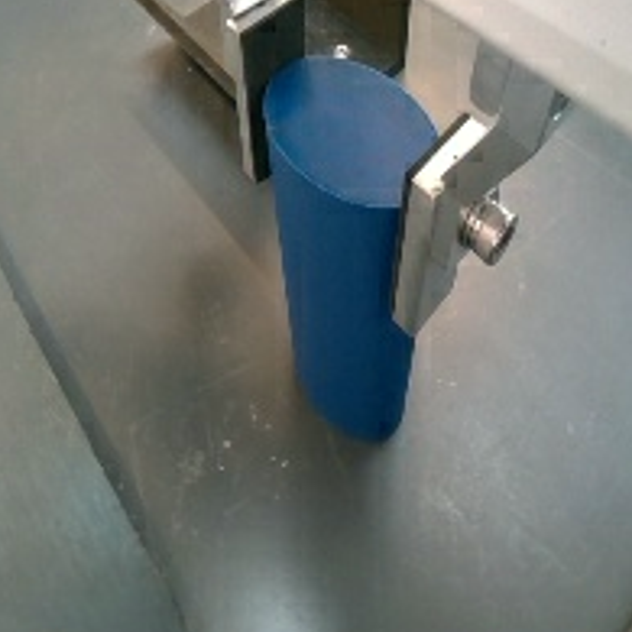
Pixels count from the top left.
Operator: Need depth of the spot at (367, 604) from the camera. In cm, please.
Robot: 17.6 cm.
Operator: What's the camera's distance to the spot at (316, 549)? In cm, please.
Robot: 18.5 cm.
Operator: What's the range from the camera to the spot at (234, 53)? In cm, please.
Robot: 14.1 cm.
